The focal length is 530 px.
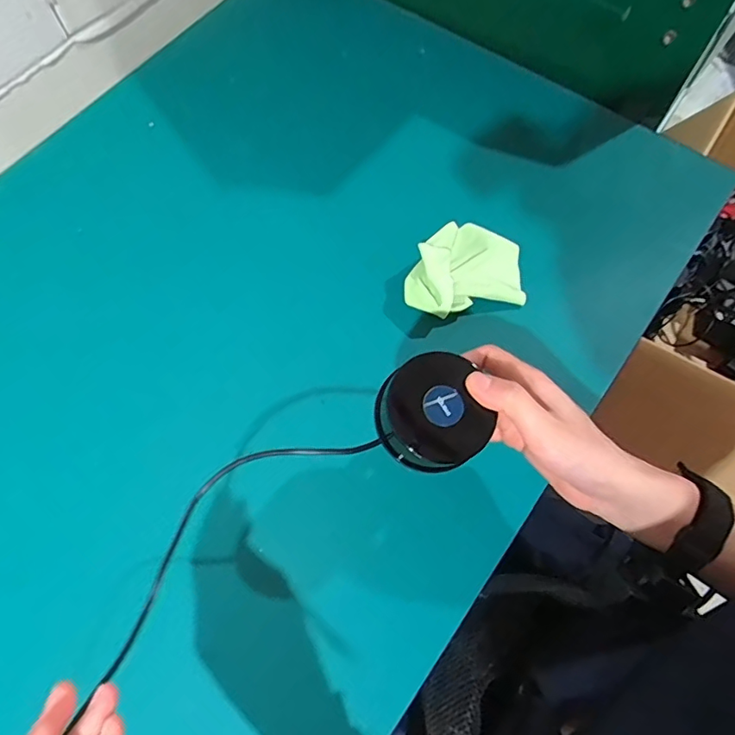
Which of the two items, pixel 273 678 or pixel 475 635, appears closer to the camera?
pixel 273 678

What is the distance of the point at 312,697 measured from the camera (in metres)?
0.364

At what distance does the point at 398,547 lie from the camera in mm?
411

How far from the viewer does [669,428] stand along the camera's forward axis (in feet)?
2.270

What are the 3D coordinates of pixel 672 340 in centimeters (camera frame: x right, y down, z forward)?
(53.6, -4.8, 93.3)

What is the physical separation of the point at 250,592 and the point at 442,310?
26.7cm

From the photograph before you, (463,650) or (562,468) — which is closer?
(562,468)

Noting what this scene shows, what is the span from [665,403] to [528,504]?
380 millimetres

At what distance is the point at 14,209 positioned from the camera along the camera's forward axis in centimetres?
53.2

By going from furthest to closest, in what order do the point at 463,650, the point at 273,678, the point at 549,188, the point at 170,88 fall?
the point at 170,88 > the point at 549,188 > the point at 463,650 > the point at 273,678

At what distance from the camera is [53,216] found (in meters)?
0.537

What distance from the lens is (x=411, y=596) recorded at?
0.398 m

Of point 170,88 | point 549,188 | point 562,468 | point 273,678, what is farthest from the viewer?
point 170,88

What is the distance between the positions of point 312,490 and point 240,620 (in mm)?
105

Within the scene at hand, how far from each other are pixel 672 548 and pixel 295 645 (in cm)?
25.9

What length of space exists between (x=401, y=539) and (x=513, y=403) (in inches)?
6.52

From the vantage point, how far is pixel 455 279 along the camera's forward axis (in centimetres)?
45.4

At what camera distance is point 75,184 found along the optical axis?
545 mm

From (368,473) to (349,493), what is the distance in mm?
22

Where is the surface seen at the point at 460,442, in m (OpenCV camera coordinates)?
(0.055, 0.045, 0.313)

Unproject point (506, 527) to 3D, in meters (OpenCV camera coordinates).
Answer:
(0.106, 0.122, 0.404)

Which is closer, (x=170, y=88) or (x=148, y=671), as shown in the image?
(x=148, y=671)

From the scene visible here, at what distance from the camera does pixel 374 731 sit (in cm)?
35.4
